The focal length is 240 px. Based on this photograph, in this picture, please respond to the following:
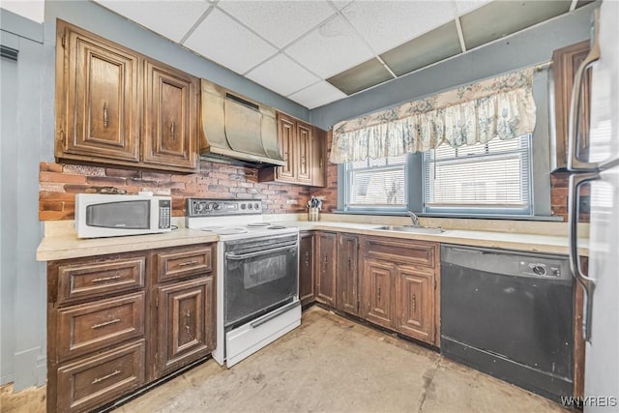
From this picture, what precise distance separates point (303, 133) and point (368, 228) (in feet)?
5.22

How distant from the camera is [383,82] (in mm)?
2930

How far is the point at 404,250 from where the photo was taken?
6.97ft

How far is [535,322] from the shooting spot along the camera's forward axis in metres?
1.54

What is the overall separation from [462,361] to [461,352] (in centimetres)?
7

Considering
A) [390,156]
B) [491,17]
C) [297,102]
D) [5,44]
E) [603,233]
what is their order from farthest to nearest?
1. [297,102]
2. [390,156]
3. [491,17]
4. [5,44]
5. [603,233]

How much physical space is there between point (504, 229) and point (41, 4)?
3.95 meters

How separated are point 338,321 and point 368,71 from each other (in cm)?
278

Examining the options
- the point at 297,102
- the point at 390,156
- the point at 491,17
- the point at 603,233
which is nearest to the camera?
the point at 603,233

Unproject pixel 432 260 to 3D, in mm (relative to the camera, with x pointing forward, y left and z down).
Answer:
(1974, -1025, 450)

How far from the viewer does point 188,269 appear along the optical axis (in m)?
1.72

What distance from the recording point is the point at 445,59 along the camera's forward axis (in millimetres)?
2486

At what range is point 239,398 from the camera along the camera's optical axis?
1.53 meters

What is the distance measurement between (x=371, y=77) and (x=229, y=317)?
292cm

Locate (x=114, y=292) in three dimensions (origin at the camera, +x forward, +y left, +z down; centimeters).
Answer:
(143, 117, 52)

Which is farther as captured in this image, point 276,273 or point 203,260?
point 276,273

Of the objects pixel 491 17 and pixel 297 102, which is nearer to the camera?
pixel 491 17

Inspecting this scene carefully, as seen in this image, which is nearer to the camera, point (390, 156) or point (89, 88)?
point (89, 88)

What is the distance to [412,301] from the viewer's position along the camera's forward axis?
2.09 meters

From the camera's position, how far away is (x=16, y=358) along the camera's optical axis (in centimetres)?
159

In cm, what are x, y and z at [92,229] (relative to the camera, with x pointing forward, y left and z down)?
(152, 139, 15)

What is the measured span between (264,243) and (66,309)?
1.27 m

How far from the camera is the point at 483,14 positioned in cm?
191
